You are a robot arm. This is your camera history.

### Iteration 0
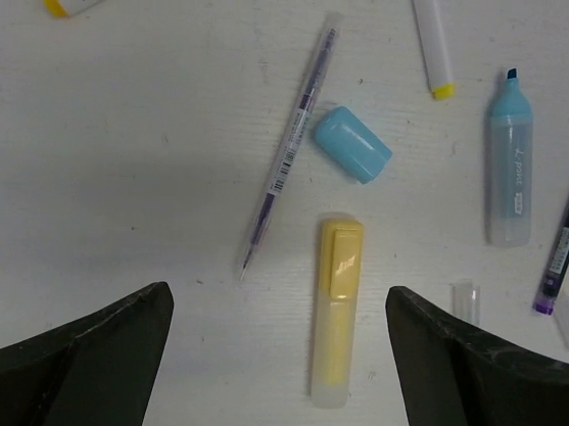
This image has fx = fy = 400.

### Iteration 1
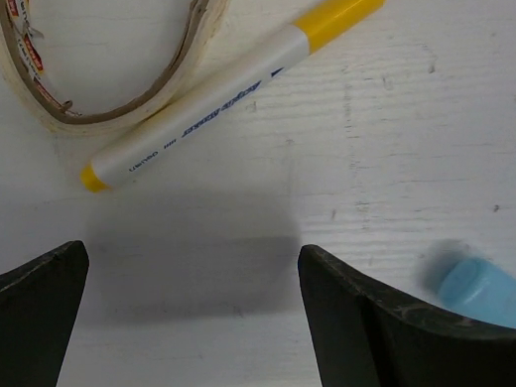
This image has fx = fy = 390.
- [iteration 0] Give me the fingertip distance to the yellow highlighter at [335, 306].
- 9.1 centimeters
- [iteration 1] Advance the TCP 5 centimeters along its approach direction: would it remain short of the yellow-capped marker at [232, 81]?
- No
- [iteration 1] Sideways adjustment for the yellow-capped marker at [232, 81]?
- Right: 1.5 centimeters
